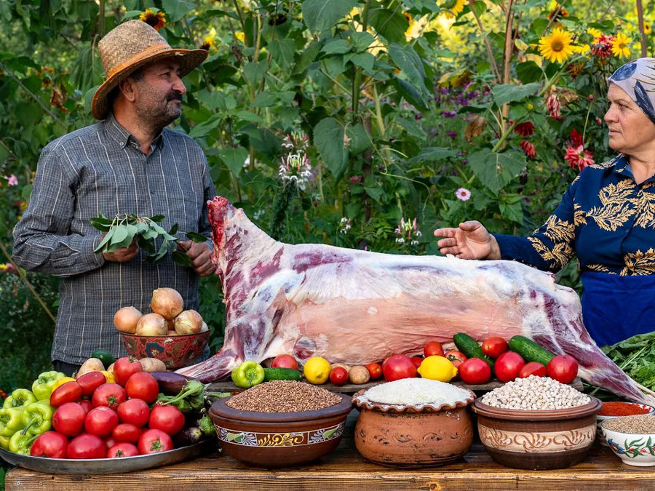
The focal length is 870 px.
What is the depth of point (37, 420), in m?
2.693
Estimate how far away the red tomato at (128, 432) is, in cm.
262.7
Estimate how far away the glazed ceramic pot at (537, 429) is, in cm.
256.8
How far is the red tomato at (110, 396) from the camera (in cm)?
270.5
